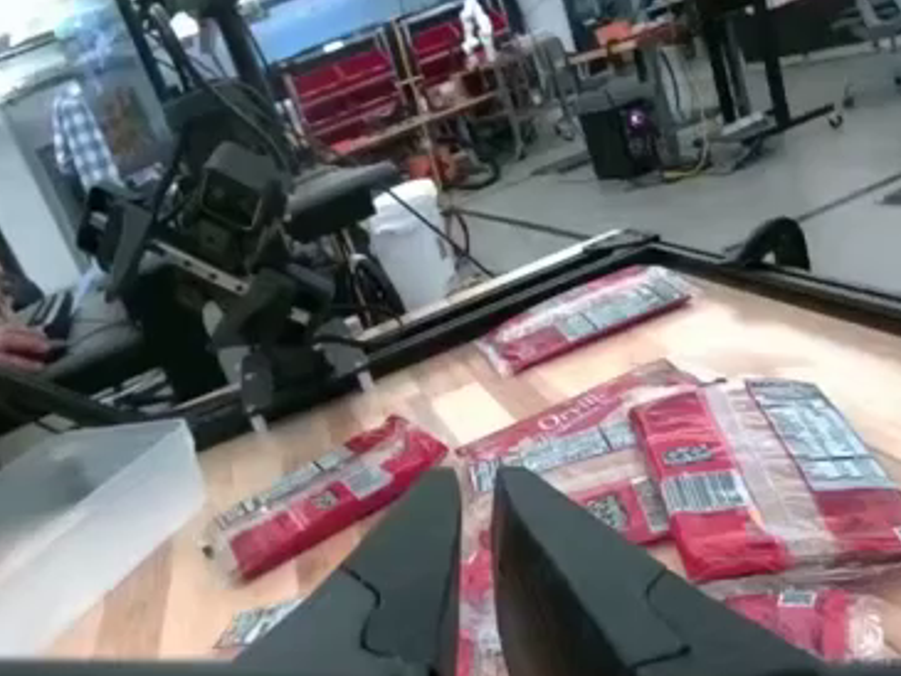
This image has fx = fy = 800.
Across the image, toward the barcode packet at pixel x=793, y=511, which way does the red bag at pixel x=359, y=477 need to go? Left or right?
right
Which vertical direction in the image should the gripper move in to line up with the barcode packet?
down
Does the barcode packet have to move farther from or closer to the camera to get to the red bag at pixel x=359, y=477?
farther
